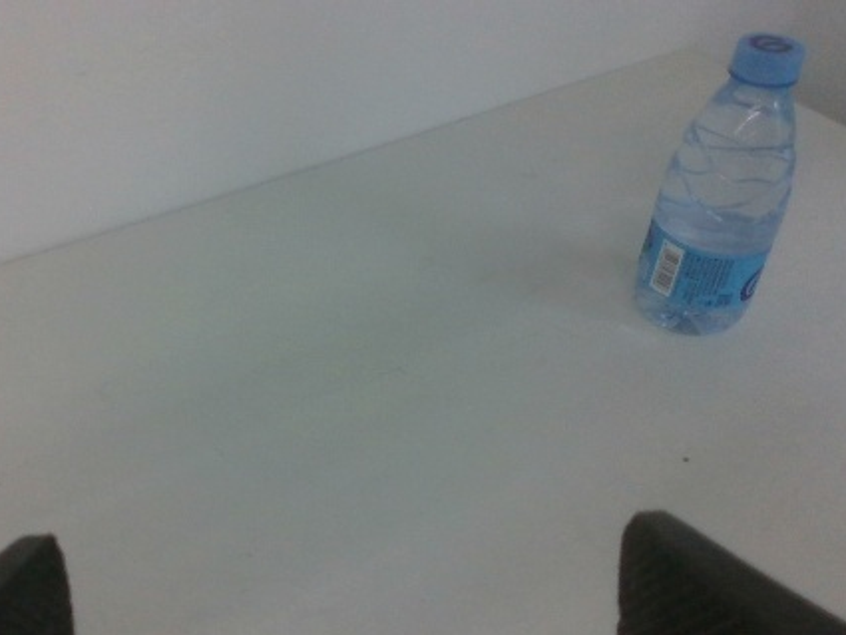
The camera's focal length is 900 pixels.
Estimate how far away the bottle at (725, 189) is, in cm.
47.6
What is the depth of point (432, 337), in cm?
53.1
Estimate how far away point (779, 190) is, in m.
0.469
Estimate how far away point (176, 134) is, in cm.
61.4
